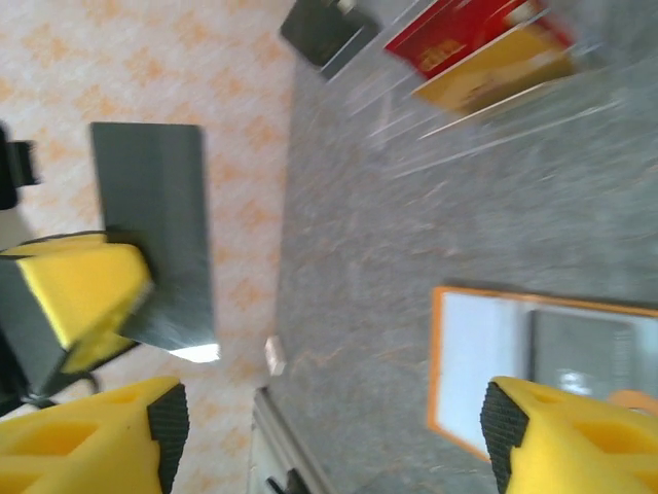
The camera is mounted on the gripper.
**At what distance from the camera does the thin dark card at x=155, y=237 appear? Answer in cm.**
14.4 centimeters

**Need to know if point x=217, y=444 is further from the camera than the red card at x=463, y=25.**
yes

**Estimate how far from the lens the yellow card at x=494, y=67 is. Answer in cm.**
21.5 centimeters

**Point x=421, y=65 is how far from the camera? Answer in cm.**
24.5 centimeters

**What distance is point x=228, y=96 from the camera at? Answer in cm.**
64.6 centimeters

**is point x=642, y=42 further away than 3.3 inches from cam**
yes

